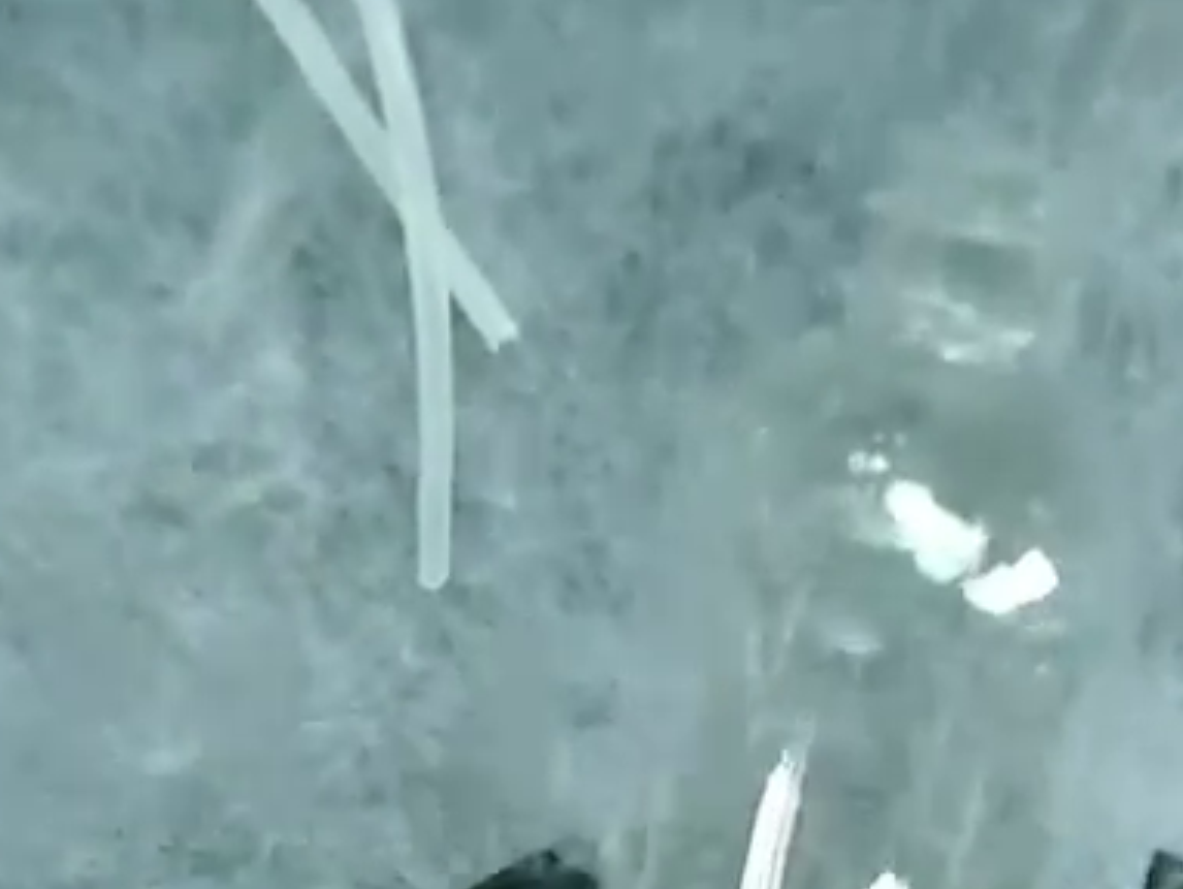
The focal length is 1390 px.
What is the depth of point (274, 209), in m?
0.126
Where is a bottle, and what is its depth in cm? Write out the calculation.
Position in the image: (825, 871)
Edge pixels: (691, 734), (1041, 828)
Span in the image = √((1041 − 691)² + (828 − 734)²) = 362 px
Actual span ≈ 4.0 cm
Distance from the camera = focal length × actual span / span in the image = 1390 × 4.0 / 362 = 15.4 cm
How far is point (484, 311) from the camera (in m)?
0.130
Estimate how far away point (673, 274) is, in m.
0.128
